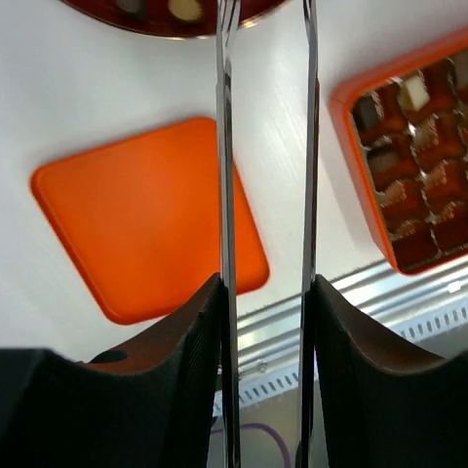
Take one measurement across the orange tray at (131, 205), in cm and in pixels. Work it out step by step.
Physical size: about 15.9 cm
Edges: (67, 251), (218, 204)
Size in pixels = sqrt((218 - 67)^2 + (251 - 204)^2) = 158 px
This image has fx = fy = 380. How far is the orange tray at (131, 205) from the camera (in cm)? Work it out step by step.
Distance = focal length * physical size / size in pixels = 380 * 15.9 / 158 = 38.2 cm
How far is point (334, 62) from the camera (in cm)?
32.9
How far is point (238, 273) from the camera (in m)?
0.410
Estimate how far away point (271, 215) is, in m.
0.387
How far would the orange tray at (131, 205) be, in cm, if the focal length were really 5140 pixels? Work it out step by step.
Distance = focal length * physical size / size in pixels = 5140 * 15.9 / 158 = 517.3 cm
